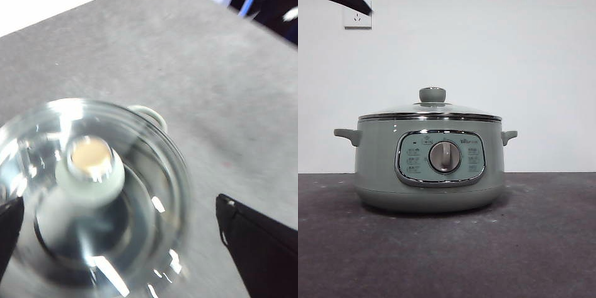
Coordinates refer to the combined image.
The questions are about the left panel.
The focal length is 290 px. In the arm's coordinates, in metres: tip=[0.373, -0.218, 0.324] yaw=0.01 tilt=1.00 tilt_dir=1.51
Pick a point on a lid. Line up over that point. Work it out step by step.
Lid: pixel (79, 197)
Where the gripper would land: (101, 292)
Offset right in the image ≈ -0.027 m
Offset up in the image ≈ 0.071 m
Image right, in the arm's axes = (cos(yaw), sin(yaw)) = (cos(0.01), sin(0.01)) = (1.000, 0.010)
Image up, in the arm's axes = (-sin(yaw), cos(yaw)) = (-0.010, 1.000)
Move = offset right × image right + offset up × image up = -0.027 × (1.000, 0.010) + 0.071 × (-0.010, 1.000) = (-0.028, 0.071) m
Target = tip + move = (0.373, -0.218) + (-0.028, 0.071) = (0.345, -0.147) m
Distance to move = √((-0.028)² + 0.071²) = 0.076 m
Lined up before the move (within 0.02 m)? 0.076 ≥ 0.02, so no
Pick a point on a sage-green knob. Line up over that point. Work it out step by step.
Sage-green knob: pixel (89, 169)
Where the gripper would land: (101, 292)
Offset right in the image ≈ -0.018 m
Offset up in the image ≈ 0.087 m
Image right, in the arm's axes = (cos(yaw), sin(yaw)) = (cos(0.01), sin(0.01)) = (1.000, 0.010)
Image up, in the arm's axes = (-sin(yaw), cos(yaw)) = (-0.010, 1.000)
Move = offset right × image right + offset up × image up = -0.018 × (1.000, 0.010) + 0.087 × (-0.010, 1.000) = (-0.019, 0.087) m
Target = tip + move = (0.373, -0.218) + (-0.019, 0.087) = (0.354, -0.131) m
Distance to move = √((-0.019)² + 0.087²) = 0.089 m
Lined up before the move (within 0.02 m)? 0.089 ≥ 0.02, so no
